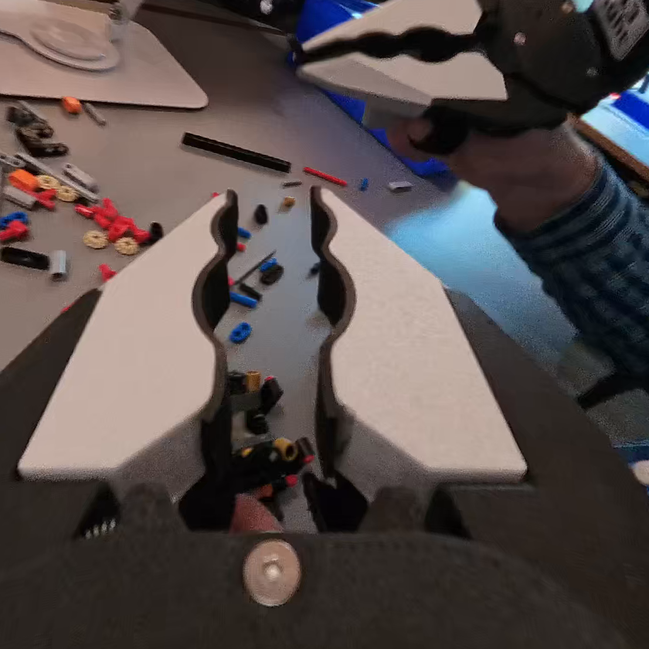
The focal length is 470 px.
Query: What's the front-to-back distance from the surface at column 305, row 631 to the surface at column 61, row 116, relative to the camera?
Result: The surface at column 61, row 116 is farther from the camera than the surface at column 305, row 631 by 254 mm.
Query: the depth at the surface at column 571, row 644?
Result: Judging by eye, the surface at column 571, row 644 is 53 mm from the camera.
Query: If I drew a straight line from the surface at column 571, row 644 to the surface at column 305, row 631, how long would it be?
Result: The surface at column 305, row 631 lies at a distance from the surface at column 571, row 644 of about 25 mm.
Query: Depth of the surface at column 199, row 304 from the viewer?
Result: The range from the camera to the surface at column 199, row 304 is 91 mm.
Query: Guess how far the surface at column 90, row 119 is from the lens.
Result: The estimated depth of the surface at column 90, row 119 from the camera is 318 mm.
Query: For my depth test, please say which of the surface at column 138, row 495 and the surface at column 566, row 240 is the farther object.
Result: When the surface at column 138, row 495 and the surface at column 566, row 240 are compared by camera distance, the farther is the surface at column 566, row 240.
